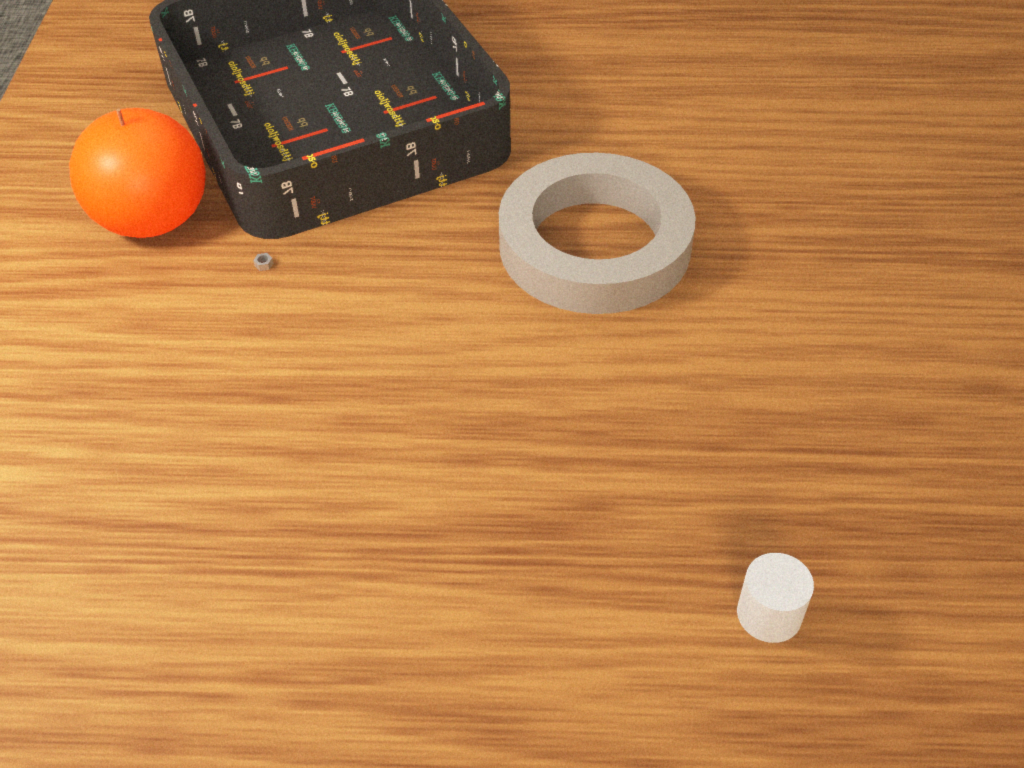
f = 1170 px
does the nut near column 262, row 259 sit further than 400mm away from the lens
Yes

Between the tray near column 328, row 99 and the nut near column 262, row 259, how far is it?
About 158mm

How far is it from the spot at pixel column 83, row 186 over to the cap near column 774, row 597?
About 444mm

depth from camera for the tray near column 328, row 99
About 798mm

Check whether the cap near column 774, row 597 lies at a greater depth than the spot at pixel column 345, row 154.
No

